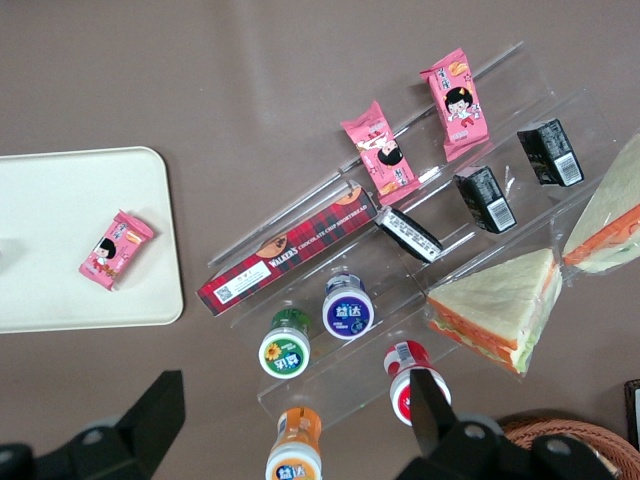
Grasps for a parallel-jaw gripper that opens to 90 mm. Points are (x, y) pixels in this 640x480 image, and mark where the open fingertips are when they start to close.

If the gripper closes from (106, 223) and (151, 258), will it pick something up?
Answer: Yes

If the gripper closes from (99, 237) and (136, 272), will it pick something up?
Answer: Yes

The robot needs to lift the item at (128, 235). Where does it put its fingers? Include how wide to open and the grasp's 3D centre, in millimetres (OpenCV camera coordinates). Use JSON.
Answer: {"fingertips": [[98, 231], [147, 267]], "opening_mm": 87, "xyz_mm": [-296, 13, 564]}

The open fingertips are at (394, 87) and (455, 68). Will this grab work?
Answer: No

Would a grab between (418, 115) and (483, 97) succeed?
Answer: Yes

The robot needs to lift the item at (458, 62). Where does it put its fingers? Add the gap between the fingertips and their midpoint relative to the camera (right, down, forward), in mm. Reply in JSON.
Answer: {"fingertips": [[421, 122], [482, 95]], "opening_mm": 85, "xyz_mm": [165, -171, 498]}

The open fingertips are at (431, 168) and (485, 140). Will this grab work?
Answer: No

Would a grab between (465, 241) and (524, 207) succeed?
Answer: Yes

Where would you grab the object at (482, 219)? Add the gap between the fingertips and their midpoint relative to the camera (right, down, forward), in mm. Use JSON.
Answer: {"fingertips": [[477, 160], [488, 236]], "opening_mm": 89, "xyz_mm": [182, -48, 440]}

